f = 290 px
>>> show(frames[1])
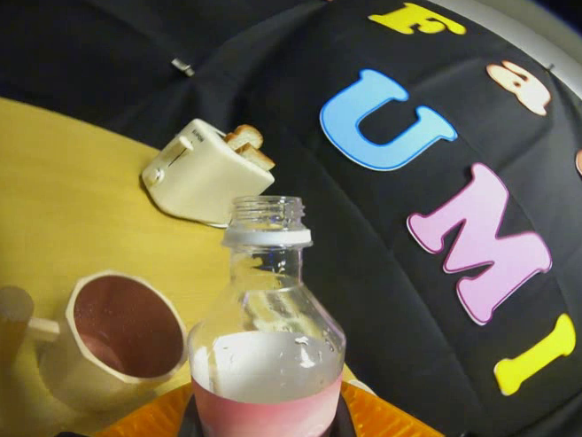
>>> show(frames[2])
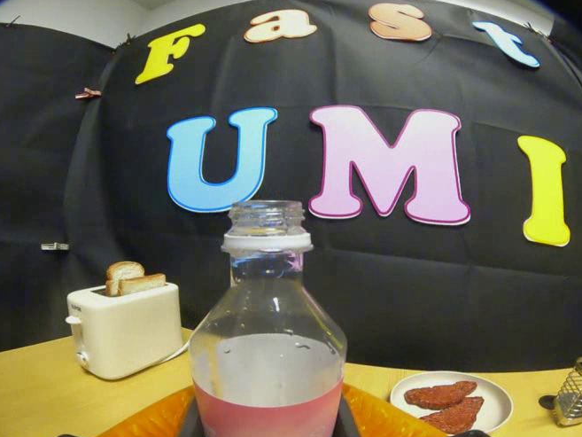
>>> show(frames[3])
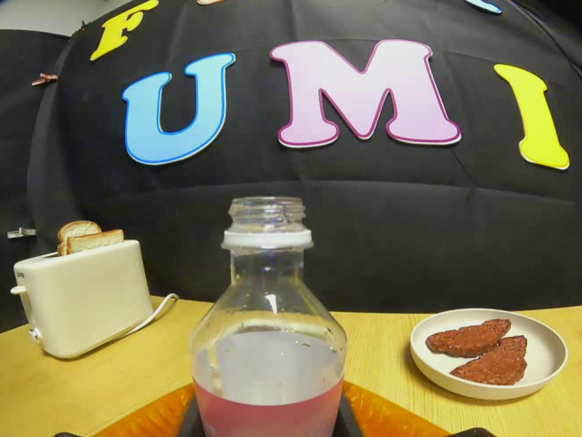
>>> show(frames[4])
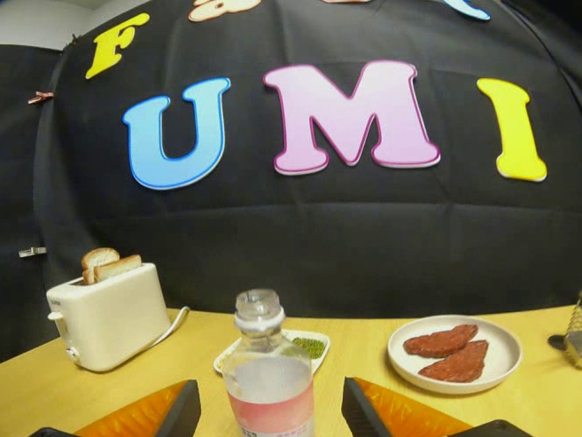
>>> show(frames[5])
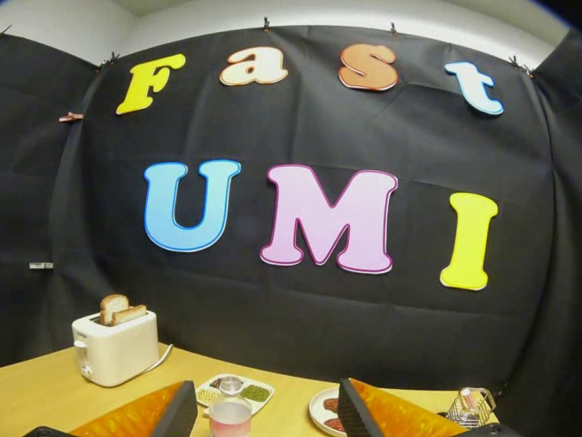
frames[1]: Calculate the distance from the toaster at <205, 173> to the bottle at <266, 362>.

39.4 cm.

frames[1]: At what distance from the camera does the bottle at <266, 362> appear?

8.0 cm.

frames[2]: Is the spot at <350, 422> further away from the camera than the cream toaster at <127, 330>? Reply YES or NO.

NO.

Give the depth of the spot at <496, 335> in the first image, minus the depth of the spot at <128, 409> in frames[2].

24.2 cm.

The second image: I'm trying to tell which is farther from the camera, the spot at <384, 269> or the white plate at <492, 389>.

The spot at <384, 269>.

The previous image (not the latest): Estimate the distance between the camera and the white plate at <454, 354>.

30.4 cm.

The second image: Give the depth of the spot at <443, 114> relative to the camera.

54.2 cm.

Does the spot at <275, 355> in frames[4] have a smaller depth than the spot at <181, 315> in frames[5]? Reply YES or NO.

YES.

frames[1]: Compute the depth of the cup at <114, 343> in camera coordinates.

15.3 cm.

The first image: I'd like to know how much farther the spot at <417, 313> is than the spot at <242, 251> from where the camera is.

48.3 cm.

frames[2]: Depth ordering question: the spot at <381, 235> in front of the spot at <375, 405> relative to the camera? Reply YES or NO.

NO.

